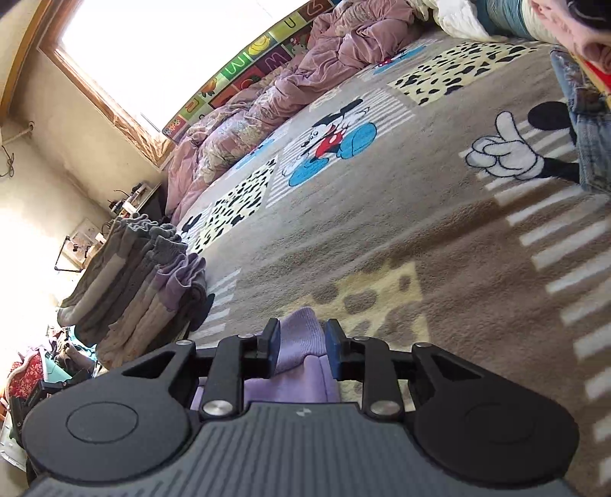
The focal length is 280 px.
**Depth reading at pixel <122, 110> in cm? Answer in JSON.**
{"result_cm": 141}

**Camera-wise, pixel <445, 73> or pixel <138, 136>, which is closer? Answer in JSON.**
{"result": "pixel <445, 73>"}

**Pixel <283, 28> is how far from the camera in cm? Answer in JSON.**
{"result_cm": 106}

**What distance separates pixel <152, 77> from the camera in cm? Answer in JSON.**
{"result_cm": 130}

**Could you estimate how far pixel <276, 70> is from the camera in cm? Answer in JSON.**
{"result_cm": 122}

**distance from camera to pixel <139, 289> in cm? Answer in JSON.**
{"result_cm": 38}

